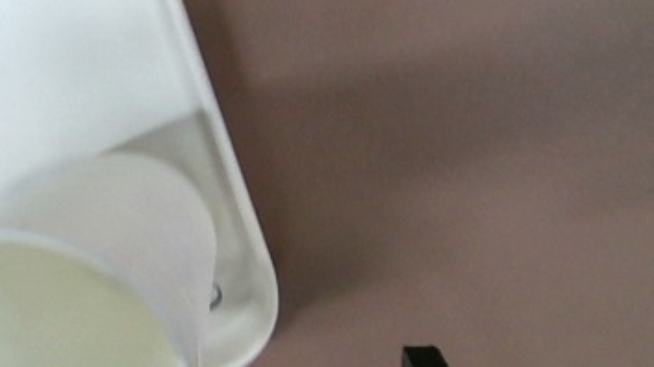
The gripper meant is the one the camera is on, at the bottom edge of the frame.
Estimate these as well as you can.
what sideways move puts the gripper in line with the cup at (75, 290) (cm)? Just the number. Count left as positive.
3.7
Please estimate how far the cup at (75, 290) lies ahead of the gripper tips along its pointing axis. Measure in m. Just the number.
0.048
